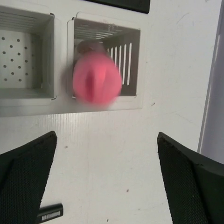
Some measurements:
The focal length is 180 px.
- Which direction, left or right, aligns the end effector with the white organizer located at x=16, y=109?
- left
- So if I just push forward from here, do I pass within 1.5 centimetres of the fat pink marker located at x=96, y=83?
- nope
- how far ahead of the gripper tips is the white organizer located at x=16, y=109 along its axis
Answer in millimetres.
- ~24 millimetres
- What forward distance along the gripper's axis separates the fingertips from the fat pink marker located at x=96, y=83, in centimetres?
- ~3 centimetres
